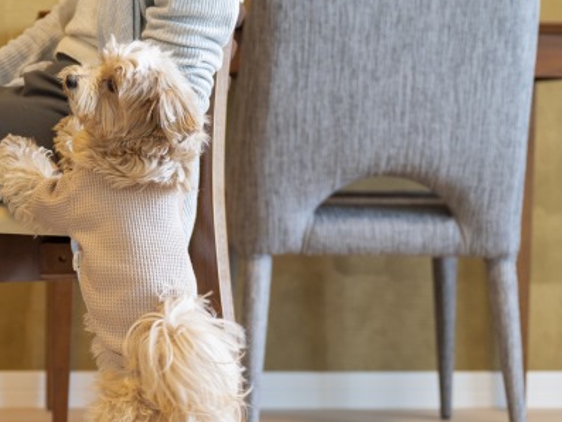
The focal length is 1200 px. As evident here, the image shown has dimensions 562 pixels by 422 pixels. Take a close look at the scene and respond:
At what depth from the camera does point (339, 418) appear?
284 cm

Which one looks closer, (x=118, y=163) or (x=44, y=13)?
(x=118, y=163)

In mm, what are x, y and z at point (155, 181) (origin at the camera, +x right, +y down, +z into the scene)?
(-160, -37, 1519)

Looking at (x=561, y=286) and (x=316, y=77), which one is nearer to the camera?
(x=316, y=77)

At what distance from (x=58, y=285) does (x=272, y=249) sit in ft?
1.63

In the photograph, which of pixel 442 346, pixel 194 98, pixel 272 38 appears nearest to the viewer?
pixel 194 98

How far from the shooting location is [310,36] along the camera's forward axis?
2.25 meters

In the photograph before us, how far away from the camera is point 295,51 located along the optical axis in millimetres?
2252

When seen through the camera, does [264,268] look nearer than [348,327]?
Yes

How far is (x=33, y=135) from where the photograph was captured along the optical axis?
179 cm

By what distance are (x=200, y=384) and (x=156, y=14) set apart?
1.81 ft

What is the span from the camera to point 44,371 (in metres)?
2.86

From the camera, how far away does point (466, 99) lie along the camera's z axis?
232cm

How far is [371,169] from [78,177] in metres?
0.87

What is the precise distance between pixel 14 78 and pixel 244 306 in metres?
0.63

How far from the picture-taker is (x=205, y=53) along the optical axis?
1.71 m

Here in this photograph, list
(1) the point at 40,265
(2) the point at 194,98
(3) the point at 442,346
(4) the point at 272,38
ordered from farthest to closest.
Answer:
(3) the point at 442,346
(4) the point at 272,38
(1) the point at 40,265
(2) the point at 194,98

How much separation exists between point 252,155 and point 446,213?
412mm

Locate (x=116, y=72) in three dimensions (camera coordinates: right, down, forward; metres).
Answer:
(-0.20, -0.17, 1.47)

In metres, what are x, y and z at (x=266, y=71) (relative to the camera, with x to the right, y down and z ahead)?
(-0.03, -0.26, 2.26)

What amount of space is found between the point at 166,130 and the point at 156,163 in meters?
0.05

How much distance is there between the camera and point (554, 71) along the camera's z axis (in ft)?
8.47

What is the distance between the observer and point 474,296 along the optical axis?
10.0ft
